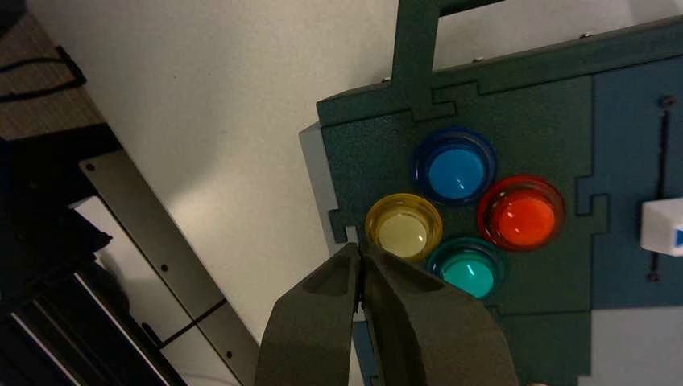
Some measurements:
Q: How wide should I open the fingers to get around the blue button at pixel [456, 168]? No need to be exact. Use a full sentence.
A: The true width of the blue button at pixel [456, 168] is 2cm.
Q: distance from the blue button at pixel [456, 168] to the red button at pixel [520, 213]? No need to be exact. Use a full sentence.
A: As the crow flies, the blue button at pixel [456, 168] to the red button at pixel [520, 213] is 3cm.
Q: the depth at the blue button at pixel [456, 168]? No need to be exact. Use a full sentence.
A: From where the picture was taken, the blue button at pixel [456, 168] is about 13cm away.
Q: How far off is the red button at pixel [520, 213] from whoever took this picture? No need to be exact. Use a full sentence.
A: From the viewpoint of this photo, the red button at pixel [520, 213] is 13cm away.
